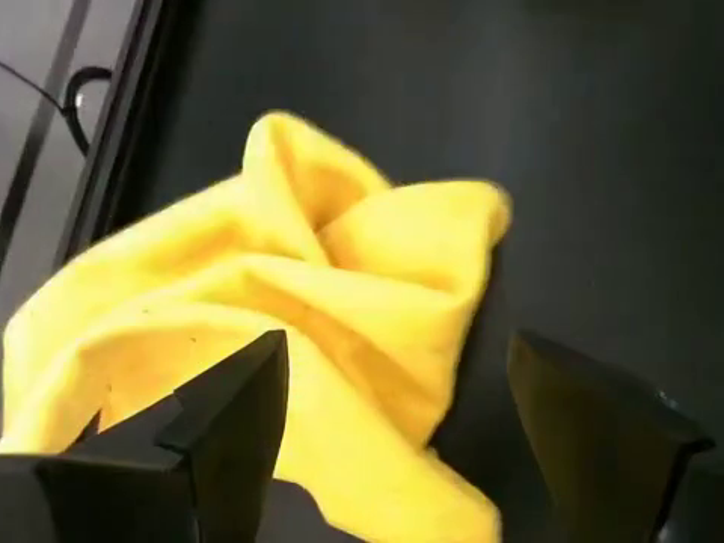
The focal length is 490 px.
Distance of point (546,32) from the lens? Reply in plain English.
Roughly 0.243 m from the viewpoint.
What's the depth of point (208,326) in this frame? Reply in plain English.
About 0.181 m from the camera.
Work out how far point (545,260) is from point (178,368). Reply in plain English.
roughly 0.160 m
